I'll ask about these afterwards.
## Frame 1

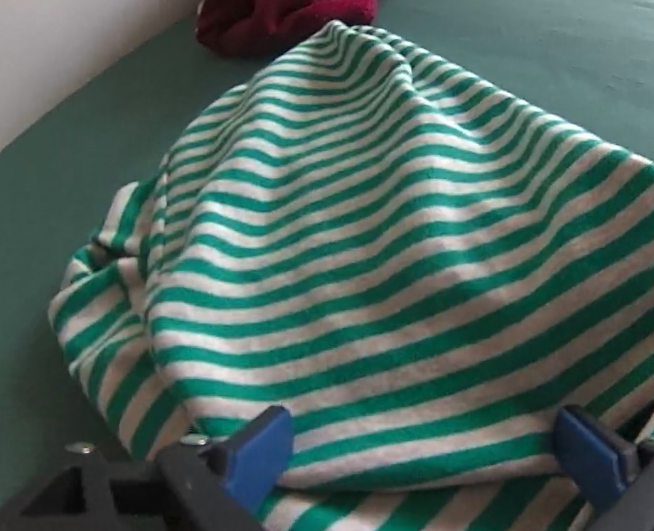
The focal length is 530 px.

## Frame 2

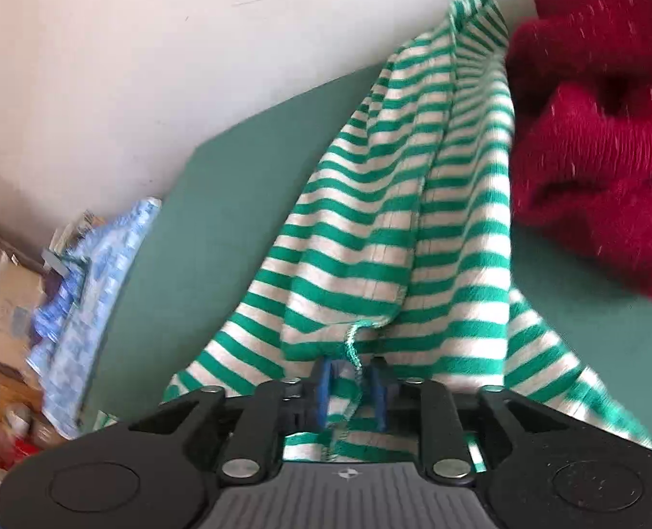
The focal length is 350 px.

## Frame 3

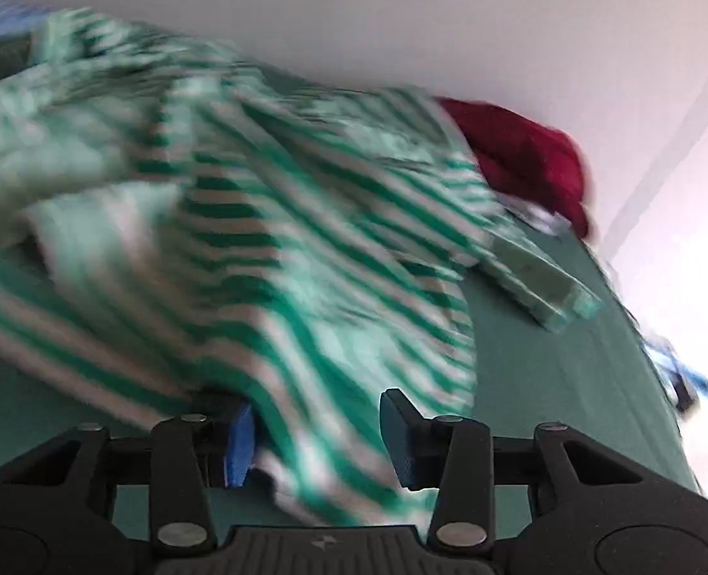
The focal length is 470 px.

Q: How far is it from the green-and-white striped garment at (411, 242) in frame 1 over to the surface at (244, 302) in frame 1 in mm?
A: About 65mm, straight-line.
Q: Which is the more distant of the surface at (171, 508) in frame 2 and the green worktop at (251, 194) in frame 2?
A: The green worktop at (251, 194) in frame 2 sits farther back.
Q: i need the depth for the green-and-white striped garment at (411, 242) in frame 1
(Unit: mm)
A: Depth: 178mm.
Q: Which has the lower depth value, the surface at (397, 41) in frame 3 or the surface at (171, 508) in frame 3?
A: The surface at (171, 508) in frame 3, I think.
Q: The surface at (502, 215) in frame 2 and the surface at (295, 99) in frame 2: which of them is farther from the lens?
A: Probably the surface at (295, 99) in frame 2.
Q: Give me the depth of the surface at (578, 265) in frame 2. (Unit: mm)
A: It's about 125mm away.
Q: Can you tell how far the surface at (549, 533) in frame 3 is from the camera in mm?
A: 57mm from the camera.
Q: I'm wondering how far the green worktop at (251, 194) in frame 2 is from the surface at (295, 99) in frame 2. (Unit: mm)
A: Just about 142mm.
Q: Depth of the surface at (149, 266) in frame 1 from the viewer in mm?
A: About 229mm from the camera.
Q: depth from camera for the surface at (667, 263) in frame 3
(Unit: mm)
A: I'd say 845mm.
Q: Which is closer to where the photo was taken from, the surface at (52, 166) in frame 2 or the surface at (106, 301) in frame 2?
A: Pretty sure it's the surface at (106, 301) in frame 2.
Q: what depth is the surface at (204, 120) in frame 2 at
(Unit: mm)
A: About 486mm from the camera.
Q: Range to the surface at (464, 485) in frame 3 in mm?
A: Close to 72mm.
